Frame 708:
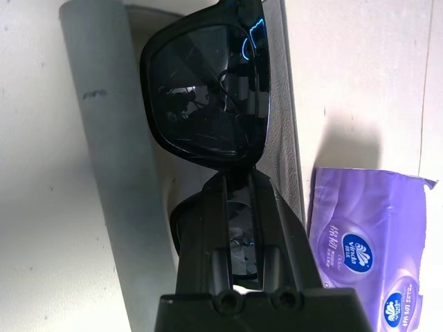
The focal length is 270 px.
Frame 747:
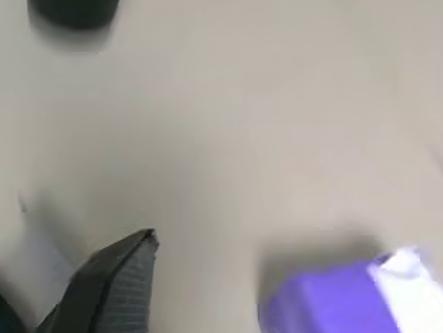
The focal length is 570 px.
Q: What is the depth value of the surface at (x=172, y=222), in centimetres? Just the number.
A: 36.6
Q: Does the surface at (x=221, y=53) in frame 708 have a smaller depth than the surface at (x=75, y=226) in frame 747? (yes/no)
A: Yes.
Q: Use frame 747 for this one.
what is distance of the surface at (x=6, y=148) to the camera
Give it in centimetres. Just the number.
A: 35.9
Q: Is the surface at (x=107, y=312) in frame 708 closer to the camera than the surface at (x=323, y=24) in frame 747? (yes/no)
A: Yes.
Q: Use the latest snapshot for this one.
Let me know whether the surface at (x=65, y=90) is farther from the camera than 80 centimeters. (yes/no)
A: No.
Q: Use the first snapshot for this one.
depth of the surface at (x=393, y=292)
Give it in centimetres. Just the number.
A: 17.6
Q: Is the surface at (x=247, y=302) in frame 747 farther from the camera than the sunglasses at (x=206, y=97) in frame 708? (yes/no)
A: Yes.
